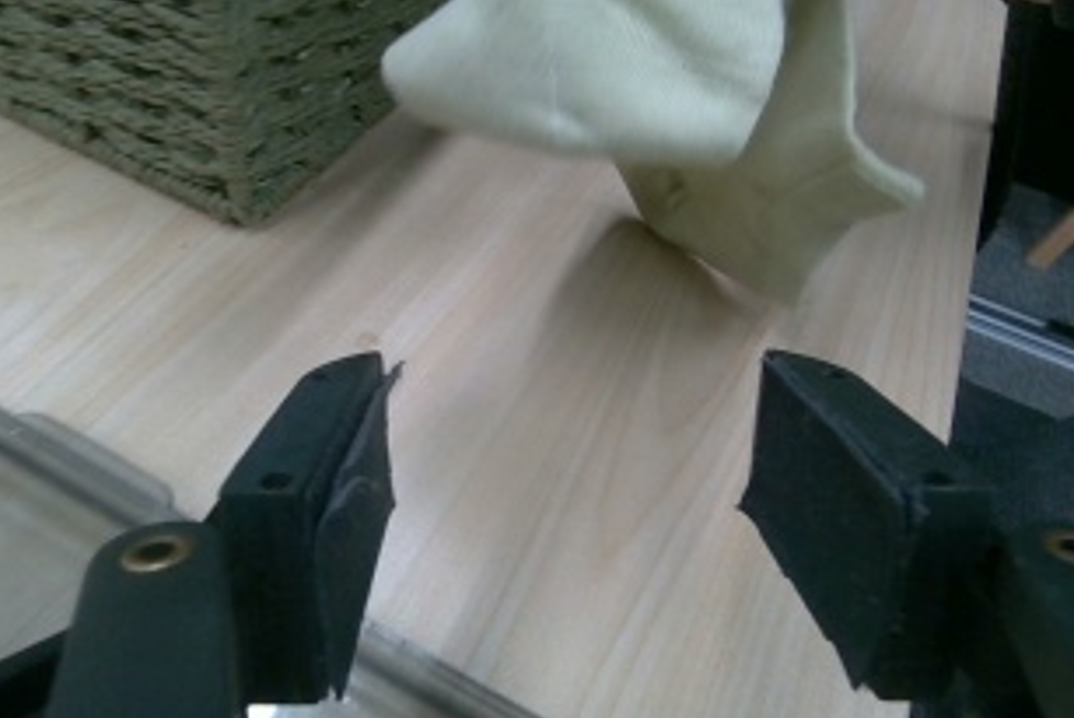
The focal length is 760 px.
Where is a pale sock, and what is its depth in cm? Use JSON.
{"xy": [599, 50], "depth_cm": 12.5}
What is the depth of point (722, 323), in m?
0.224
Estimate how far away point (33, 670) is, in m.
0.065
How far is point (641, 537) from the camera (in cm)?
17.7
